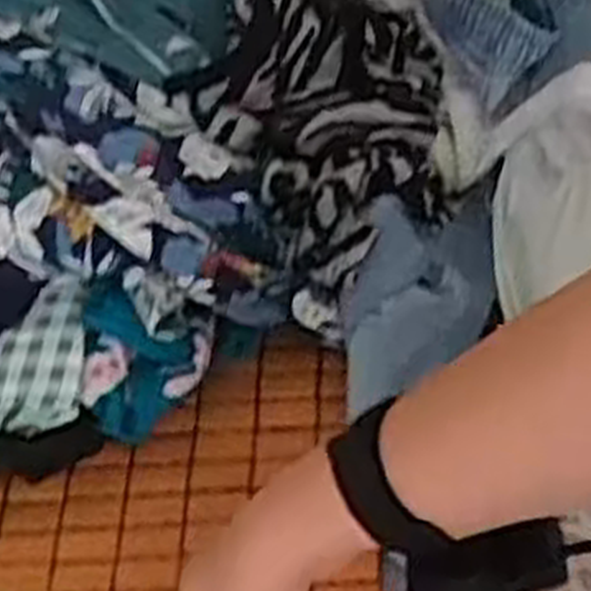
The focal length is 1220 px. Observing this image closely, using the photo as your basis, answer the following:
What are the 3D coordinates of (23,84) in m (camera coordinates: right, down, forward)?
(-0.173, -0.134, 0.774)

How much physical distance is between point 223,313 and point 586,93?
0.931 ft

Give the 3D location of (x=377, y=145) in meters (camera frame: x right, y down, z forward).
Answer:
(0.055, -0.101, 0.814)

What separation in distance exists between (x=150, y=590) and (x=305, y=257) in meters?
0.228

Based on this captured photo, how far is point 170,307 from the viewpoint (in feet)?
2.502

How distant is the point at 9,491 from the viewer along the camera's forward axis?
30.38 inches

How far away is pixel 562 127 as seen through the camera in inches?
32.40

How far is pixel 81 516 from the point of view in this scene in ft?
2.479

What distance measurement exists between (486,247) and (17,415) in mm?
345

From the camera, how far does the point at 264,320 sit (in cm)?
76.5

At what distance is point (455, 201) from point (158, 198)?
0.234 meters

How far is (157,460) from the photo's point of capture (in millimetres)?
773

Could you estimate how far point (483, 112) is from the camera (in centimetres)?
86.2

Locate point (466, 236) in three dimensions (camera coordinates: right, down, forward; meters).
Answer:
(0.121, -0.042, 0.859)

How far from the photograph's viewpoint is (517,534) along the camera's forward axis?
0.498 metres

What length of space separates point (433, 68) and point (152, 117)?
21.7cm

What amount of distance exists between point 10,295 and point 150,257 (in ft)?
0.304

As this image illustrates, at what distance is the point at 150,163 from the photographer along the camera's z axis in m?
0.764
